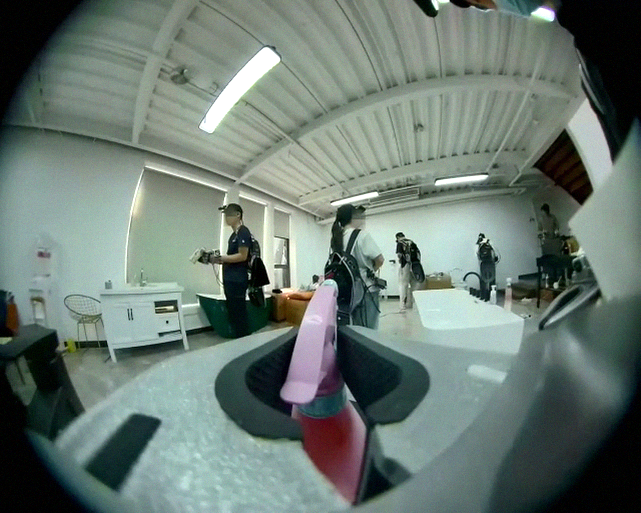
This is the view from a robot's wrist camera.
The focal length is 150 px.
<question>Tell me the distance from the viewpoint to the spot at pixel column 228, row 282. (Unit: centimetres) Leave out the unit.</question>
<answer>150</answer>
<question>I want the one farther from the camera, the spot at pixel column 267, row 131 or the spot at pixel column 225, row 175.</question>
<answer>spot at pixel column 225, row 175</answer>
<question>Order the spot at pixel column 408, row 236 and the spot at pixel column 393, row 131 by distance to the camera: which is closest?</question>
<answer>spot at pixel column 393, row 131</answer>
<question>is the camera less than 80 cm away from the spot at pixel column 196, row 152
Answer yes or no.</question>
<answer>no</answer>
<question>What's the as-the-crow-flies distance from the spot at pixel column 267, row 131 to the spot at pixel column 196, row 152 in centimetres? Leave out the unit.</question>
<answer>132</answer>
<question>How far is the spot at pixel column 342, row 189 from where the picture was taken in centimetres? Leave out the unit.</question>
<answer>345</answer>
